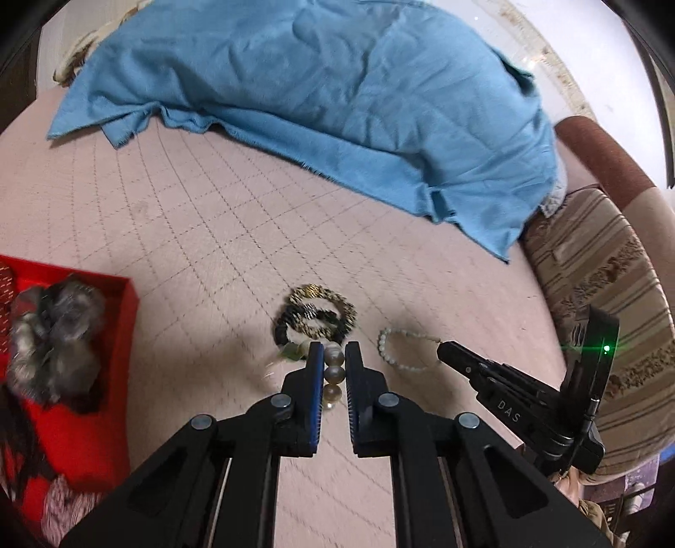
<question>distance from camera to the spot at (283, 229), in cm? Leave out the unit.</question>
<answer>26.6</answer>
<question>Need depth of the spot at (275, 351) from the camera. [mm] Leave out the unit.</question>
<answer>199</answer>
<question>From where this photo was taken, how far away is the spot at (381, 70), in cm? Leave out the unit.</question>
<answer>27.0</answer>
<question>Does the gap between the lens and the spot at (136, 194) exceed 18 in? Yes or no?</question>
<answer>no</answer>
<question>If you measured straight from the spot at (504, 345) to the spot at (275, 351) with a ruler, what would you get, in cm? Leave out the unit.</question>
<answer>34.7</answer>
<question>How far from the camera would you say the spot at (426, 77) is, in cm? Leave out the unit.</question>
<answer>27.9</answer>
